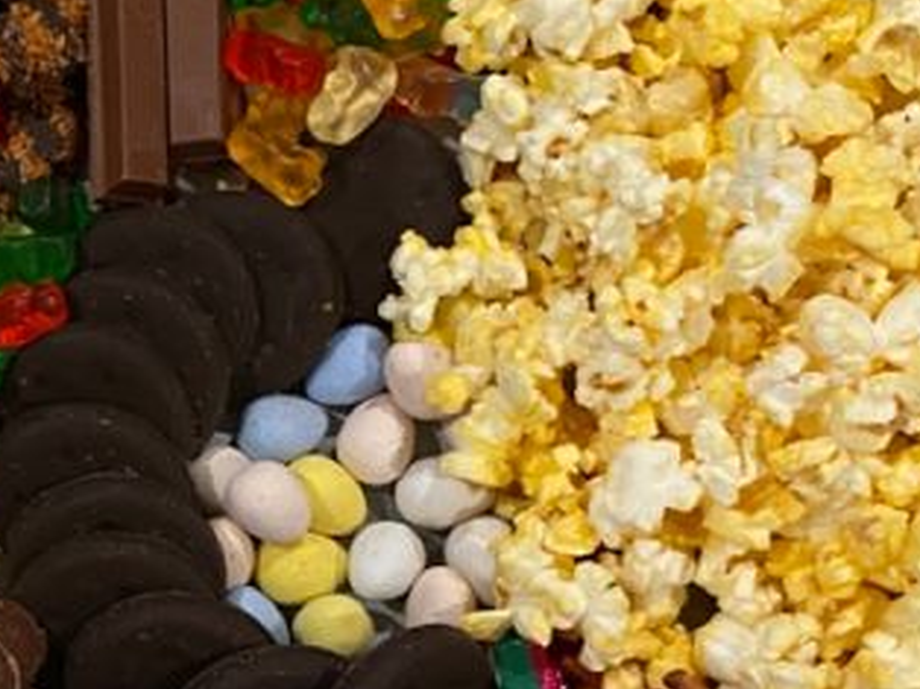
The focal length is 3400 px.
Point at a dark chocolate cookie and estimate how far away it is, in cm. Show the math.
Position in the image: (112, 520)
Endpoints: (16, 517), (206, 526)
Size in pixels = sqrt((206 - 16)^2 + (526 - 517)^2) = 190 px
Physical size: about 4.8 cm
Distance = focal length * physical size / size in pixels = 3400 * 4.8 / 190 = 85.9 cm
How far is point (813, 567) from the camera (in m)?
0.857
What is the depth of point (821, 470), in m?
0.842
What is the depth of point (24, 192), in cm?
88.2
